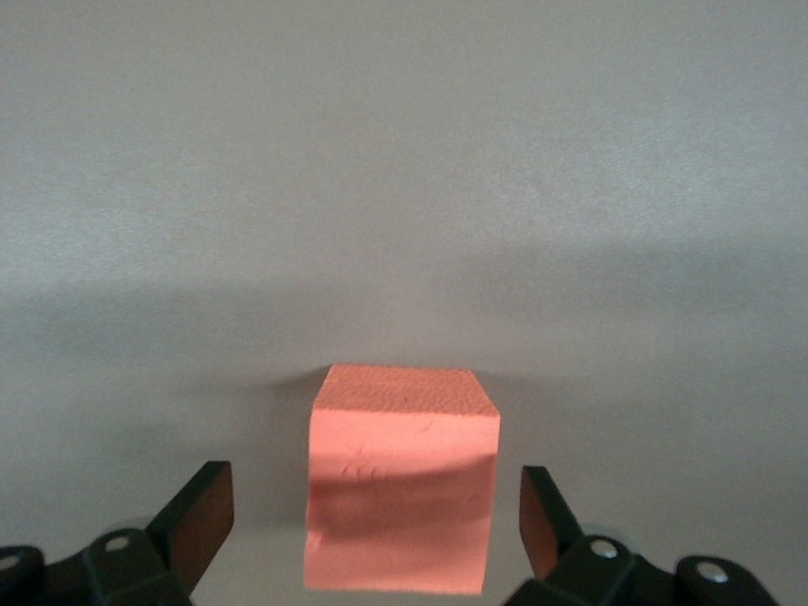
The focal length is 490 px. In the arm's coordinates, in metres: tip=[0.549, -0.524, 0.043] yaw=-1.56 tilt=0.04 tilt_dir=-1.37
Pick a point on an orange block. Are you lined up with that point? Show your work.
Orange block: at (402, 438)
Going straight down, the gripper lands at: (377, 493)
Offset right in the picture ≈ 0.008 m
Offset up in the picture ≈ 0.022 m
Picture right, in the arm's axes = (cos(yaw), sin(yaw)) = (cos(-1.56), sin(-1.56)) = (0.011, -1.000)
Picture up, in the arm's axes = (-sin(yaw), cos(yaw)) = (1.000, 0.011)
Move = offset right × picture right + offset up × picture up = 0.008 × (0.011, -1.000) + 0.022 × (1.000, 0.011) = (0.022, -0.008) m
Goal = tip + move = (0.549, -0.524) + (0.022, -0.008) = (0.571, -0.532) m
Distance to move = √(0.022² + (-0.008)²) = 0.023 m
Lined up (within 0.02 m)? 0.023 ≥ 0.02, so no
